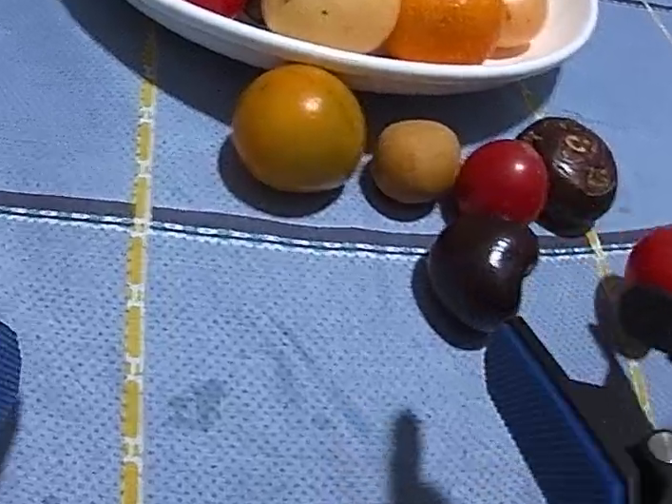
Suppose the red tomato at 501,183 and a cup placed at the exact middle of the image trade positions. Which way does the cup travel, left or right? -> right
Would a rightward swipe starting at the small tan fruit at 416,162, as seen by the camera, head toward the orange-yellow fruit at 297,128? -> no
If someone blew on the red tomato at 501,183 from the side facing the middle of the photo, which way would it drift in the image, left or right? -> right
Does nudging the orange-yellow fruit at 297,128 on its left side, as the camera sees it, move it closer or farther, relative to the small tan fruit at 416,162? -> closer
